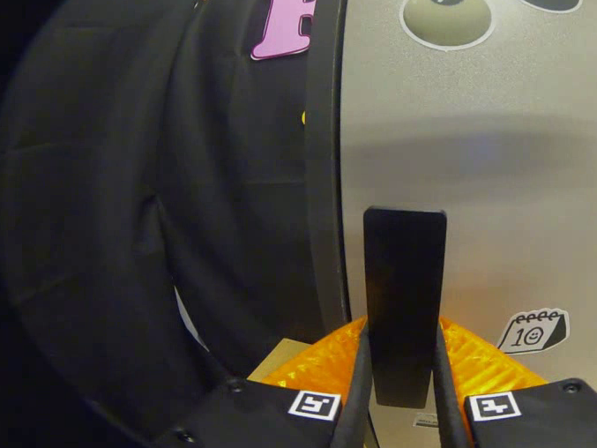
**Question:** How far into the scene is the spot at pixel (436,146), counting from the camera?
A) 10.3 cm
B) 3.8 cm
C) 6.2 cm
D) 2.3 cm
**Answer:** A) 10.3 cm

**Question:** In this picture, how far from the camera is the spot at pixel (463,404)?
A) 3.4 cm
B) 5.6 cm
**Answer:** B) 5.6 cm

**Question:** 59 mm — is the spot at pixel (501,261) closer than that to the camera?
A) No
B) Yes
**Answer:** A) No

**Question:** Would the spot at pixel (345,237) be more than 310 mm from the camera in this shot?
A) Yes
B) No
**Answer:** B) No

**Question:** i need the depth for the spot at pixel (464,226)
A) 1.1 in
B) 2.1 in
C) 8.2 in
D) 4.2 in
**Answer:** D) 4.2 in

